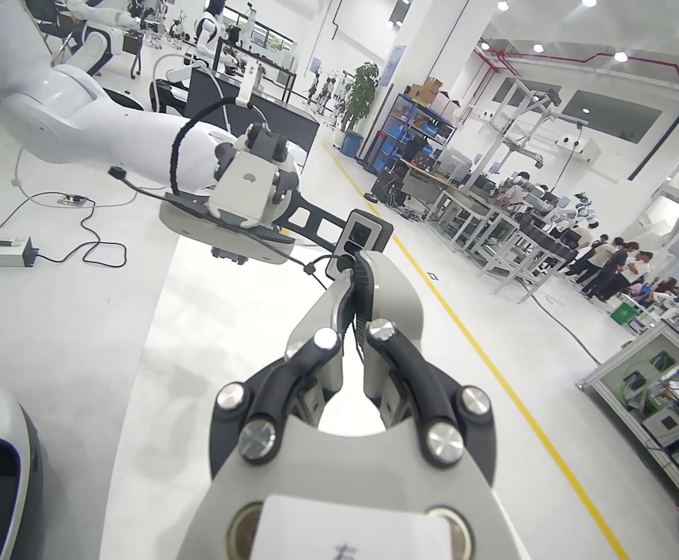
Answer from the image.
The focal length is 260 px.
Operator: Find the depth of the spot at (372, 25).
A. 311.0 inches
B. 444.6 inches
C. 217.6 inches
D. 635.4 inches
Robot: C
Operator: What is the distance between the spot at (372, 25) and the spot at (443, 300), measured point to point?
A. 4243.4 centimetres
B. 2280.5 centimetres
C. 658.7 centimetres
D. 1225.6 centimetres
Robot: C
